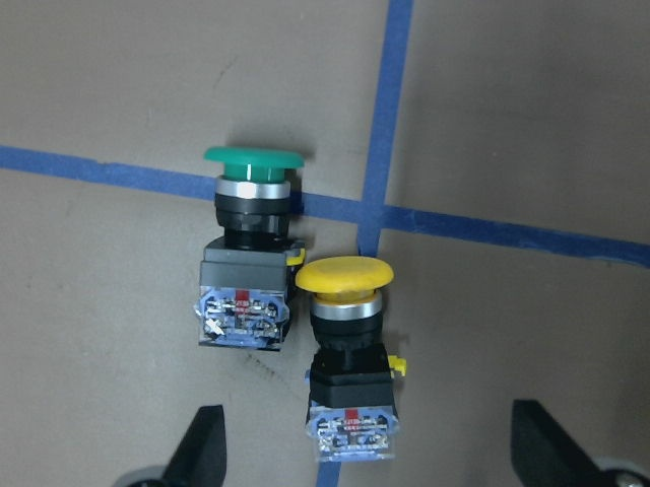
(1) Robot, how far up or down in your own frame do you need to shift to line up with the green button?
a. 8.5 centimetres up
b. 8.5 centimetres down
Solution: a. 8.5 centimetres up
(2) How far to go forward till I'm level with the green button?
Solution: 2.0 centimetres.
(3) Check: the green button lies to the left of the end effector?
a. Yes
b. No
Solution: a. Yes
